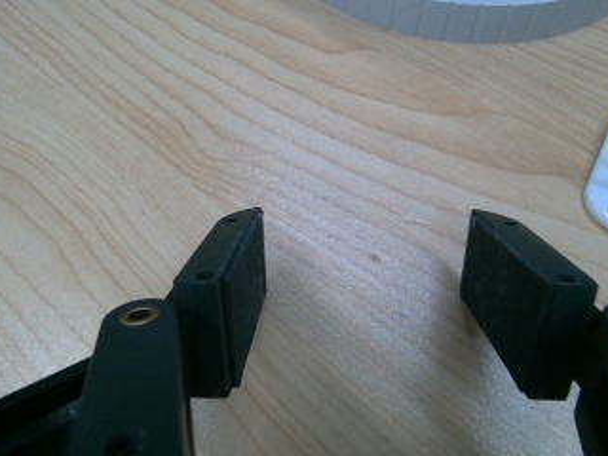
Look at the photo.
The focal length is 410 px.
Q1. Looking at this photo, what's the depth of the surface at 443,426? Tell me briefly.
A1. The surface at 443,426 sits about 9.0 centimetres away.

Q2. Distance of the surface at 439,361 from the lens? Tell me briefly.
A2. It's about 9.7 centimetres away.

Q3. Range to the surface at 291,141? Tell me briefly.
A3. That's 13.3 centimetres.

Q4. So which is further, the surface at 185,52 or the surface at 392,173? Tell me briefly.
A4. The surface at 185,52 sits farther back.

Q5. Camera-to-surface at 462,130 range? Tell me briefly.
A5. 13.2 centimetres from the camera.

Q6. Could you work out the distance between the surface at 462,130 and the surface at 443,426? Tell me briefly.
A6. Looks like 8.9 centimetres.

Q7. Tell me how far into the scene the surface at 424,200 sits, measured from the camera. Tell me briefly.
A7. Maybe 11.9 centimetres.

Q8. need distance the surface at 185,52 to the surface at 291,141
Tell me briefly.
A8. 6.0 centimetres

